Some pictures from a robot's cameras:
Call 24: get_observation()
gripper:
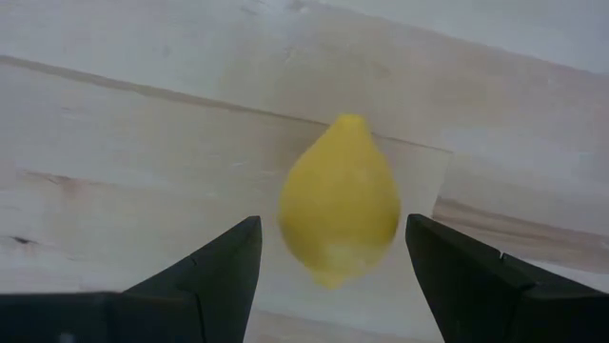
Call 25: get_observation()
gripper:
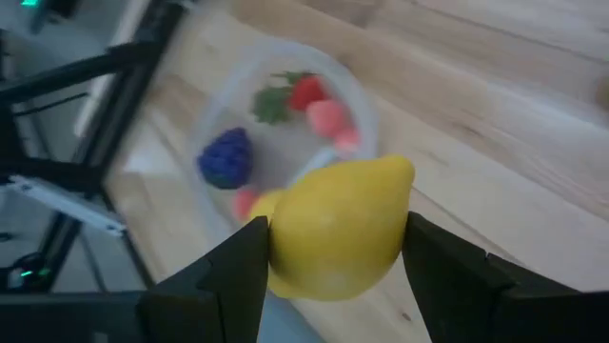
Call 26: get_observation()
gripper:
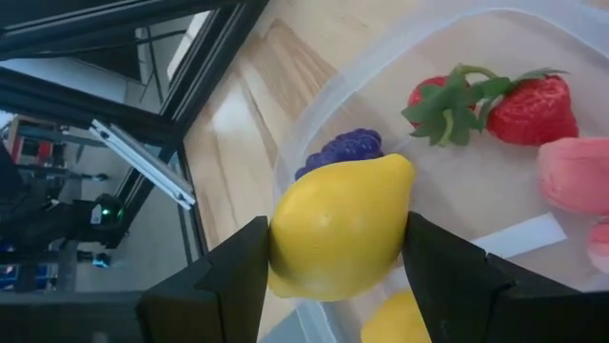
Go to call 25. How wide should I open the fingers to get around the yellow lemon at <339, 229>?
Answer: About 4 centimetres.
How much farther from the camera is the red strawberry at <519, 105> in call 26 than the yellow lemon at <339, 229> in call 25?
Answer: 4 centimetres.
